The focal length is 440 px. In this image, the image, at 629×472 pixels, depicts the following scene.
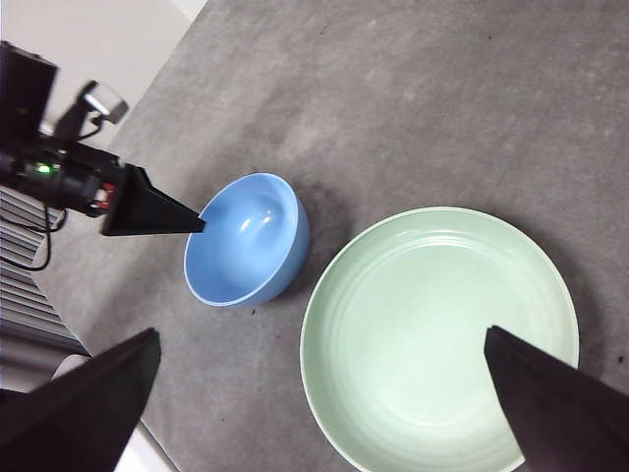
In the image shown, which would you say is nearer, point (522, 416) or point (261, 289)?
point (522, 416)

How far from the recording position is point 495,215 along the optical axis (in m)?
0.349

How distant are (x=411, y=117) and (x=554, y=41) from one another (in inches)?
5.32

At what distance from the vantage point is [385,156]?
0.432 metres

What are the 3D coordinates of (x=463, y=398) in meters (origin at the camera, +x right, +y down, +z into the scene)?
(0.096, 0.112, 0.303)

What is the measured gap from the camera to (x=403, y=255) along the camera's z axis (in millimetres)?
367

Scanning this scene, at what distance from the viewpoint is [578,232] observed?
0.313m

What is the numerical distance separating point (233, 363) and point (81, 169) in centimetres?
21.6

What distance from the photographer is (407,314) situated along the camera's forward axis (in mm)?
346

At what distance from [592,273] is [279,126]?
371 millimetres

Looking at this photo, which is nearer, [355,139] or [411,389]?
[411,389]

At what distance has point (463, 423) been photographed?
0.296 meters

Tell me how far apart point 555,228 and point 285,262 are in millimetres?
209

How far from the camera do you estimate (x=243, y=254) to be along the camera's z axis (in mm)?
468

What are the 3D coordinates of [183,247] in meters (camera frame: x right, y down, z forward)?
(-0.169, 0.015, 0.540)

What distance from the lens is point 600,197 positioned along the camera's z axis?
1.032ft

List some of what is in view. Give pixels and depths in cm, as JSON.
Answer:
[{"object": "empty plate", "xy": [438, 333], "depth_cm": 32.9}, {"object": "bowl", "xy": [241, 241], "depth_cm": 47.3}]

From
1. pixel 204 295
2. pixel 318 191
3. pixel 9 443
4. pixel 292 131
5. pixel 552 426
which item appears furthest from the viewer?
pixel 292 131
